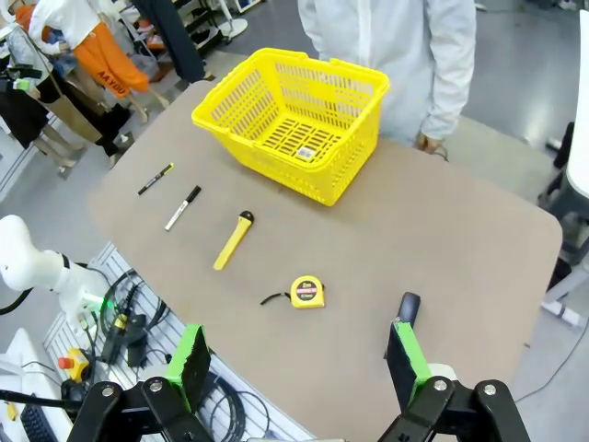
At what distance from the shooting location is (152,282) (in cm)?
73.1

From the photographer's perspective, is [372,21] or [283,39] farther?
[283,39]

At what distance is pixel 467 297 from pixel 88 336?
96.8cm

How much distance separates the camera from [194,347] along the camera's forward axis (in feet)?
0.386

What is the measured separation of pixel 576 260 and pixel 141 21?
4001mm

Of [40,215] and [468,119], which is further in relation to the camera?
[40,215]

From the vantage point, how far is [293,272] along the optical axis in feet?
2.125

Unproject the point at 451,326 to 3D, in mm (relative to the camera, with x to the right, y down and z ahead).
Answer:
(270, 168, 518)

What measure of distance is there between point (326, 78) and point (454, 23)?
320 millimetres

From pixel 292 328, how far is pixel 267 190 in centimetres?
32.0

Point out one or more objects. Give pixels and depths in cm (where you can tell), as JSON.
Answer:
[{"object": "yellow utility knife", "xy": [232, 239], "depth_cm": 70.7}, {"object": "black pen", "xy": [155, 180], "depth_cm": 88.9}, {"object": "white-barrelled marker", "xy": [182, 207], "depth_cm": 80.0}, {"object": "yellow-and-black tape measure", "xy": [304, 291], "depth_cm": 60.1}, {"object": "black stapler", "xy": [404, 316]}, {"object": "yellow basket", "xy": [293, 121], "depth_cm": 83.1}]

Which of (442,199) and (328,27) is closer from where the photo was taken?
(442,199)

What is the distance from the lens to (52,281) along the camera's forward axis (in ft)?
2.452

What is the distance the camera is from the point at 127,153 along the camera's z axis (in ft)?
3.287

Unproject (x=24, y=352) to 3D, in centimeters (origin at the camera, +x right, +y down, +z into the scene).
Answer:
(-96.4, 44.1, 85.6)

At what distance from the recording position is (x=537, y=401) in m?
1.059

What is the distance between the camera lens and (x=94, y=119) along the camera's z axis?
225.7 cm

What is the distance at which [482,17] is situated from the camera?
2251mm
